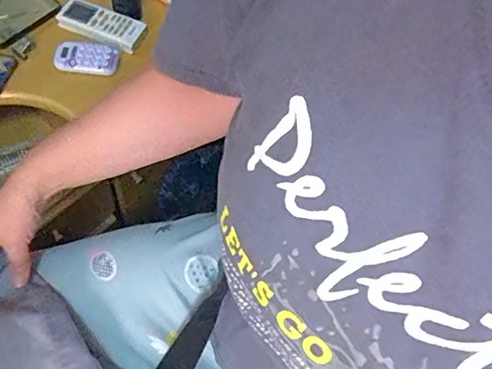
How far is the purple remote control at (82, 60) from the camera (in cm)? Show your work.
Edge pixels: (53, 55), (119, 62)
Actual span parallel to the image plane ≈ 9.0 cm
Apparent span = √((119 - 53)² + (62 - 55)²) = 66 px
Focal length ≈ 490 px
Depth = focal length · actual span / apparent span = 490 · 9.0 / 66 = 66.8 cm
